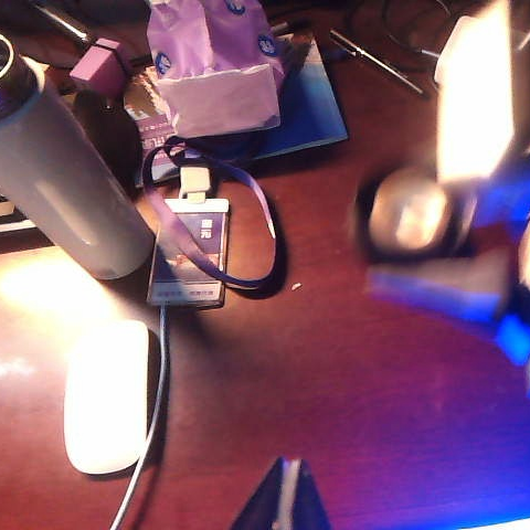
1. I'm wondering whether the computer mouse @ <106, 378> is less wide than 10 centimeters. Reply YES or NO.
YES
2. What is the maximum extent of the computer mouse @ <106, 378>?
Best guess, 11.1 centimeters.
